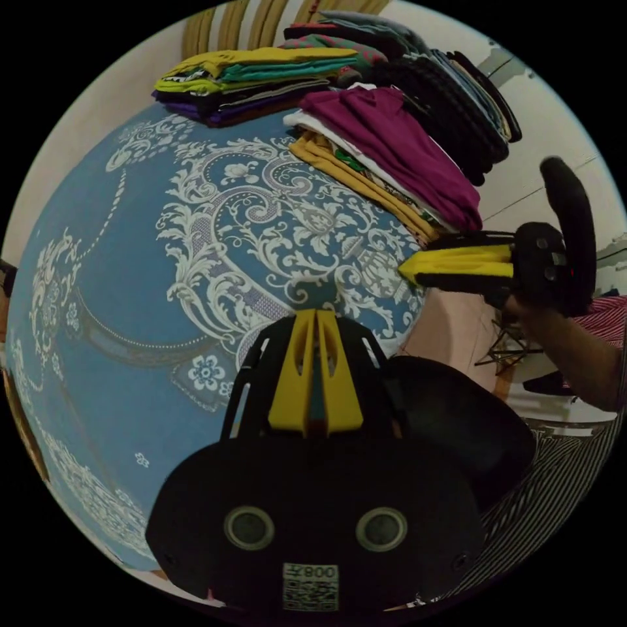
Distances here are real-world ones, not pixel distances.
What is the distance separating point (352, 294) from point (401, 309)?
0.478ft

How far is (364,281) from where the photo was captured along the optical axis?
43.5cm

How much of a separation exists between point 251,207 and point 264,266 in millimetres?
173

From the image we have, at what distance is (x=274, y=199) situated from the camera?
1.351ft

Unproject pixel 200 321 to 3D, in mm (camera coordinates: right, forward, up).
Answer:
(-236, 333, -3)

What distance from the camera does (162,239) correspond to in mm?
329

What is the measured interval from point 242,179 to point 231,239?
0.208 meters

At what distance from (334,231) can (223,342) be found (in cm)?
37.0

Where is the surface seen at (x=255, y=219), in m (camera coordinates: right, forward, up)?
(-0.147, 0.392, 0.240)

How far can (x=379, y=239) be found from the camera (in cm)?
46.5

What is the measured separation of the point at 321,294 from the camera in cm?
40.4

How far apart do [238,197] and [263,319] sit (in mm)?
328

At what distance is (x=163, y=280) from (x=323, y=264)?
1.224ft

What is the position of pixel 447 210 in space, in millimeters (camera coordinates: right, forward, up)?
(387, 400, 320)

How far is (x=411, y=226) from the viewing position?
47.6 centimetres

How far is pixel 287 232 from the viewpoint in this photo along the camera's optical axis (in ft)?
1.334

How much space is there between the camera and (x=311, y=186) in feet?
1.455

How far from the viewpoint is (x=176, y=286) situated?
1.076 ft
